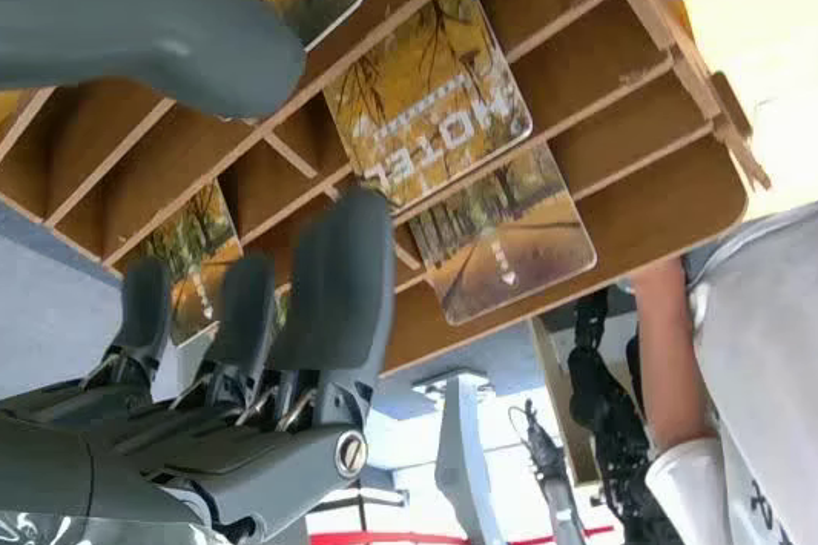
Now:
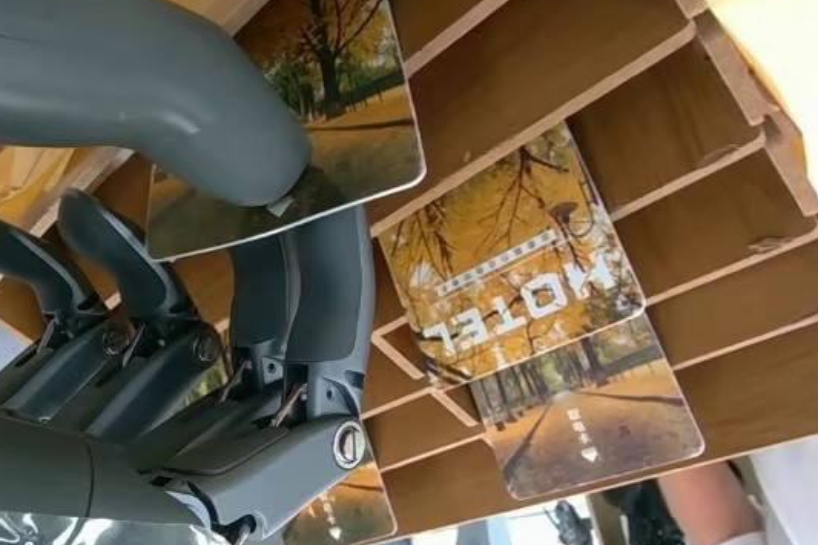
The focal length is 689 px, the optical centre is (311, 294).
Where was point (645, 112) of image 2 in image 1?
out of view
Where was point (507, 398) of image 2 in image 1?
[443, 239]
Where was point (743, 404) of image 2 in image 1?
[634, 230]
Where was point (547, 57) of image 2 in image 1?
out of view
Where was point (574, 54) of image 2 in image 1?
out of view
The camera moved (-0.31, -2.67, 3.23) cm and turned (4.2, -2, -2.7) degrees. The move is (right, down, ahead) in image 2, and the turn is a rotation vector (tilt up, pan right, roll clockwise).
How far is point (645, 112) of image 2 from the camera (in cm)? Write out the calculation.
Same point in image 1: out of view, so can't triangulate
Depth by eye ≈ 13.2 cm
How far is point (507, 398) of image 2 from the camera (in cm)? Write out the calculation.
Same point in image 1: (443, 239)
Lens distortion: small
With the camera's turn undone = (443, 239) rotated by (-4.2, 2, 2.7) degrees = (469, 296)
Disparity in y = 296 − 398 = -102 px
Pixels from centre = 296 − 294 = 2 px
Depth = (focal length × move down − pixels from centre × move ahead) / disparity = (689 × (-2.67) − 2 × 3.23) / (-102) = (-1839.63 − 6.46) / (-102) = -1846.09 / (-102) = 18.1 cm
